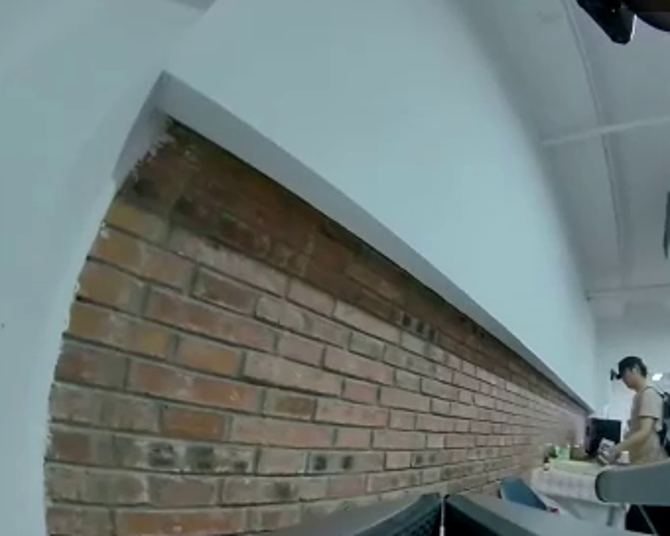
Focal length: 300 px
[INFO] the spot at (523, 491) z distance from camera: 87.4cm
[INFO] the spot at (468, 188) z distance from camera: 97.4cm
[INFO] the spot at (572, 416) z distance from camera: 245.2cm
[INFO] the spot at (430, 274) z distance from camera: 81.4cm
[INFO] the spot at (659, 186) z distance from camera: 169.2cm
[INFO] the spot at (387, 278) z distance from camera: 85.9cm
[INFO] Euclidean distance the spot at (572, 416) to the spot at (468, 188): 339.1cm
